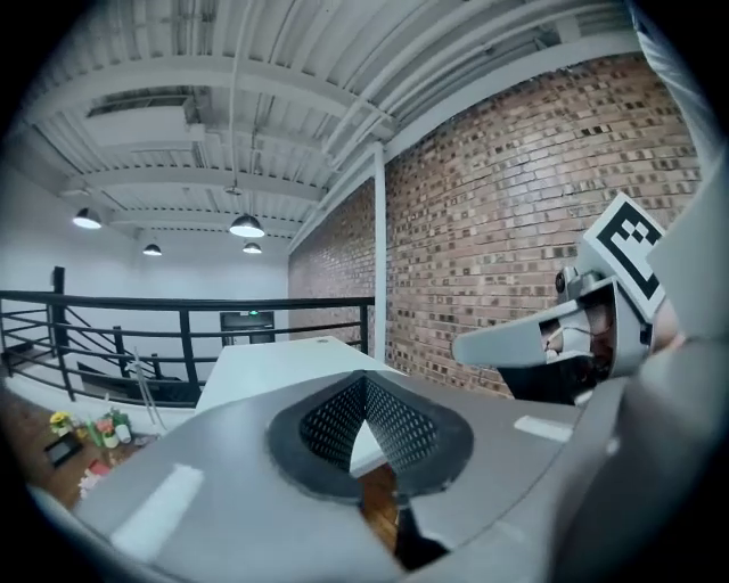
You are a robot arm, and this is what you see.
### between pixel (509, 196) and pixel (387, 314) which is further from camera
Pixel (387, 314)

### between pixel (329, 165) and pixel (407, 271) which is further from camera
Pixel (329, 165)

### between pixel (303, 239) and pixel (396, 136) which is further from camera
Pixel (303, 239)

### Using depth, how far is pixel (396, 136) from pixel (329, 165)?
0.96 m

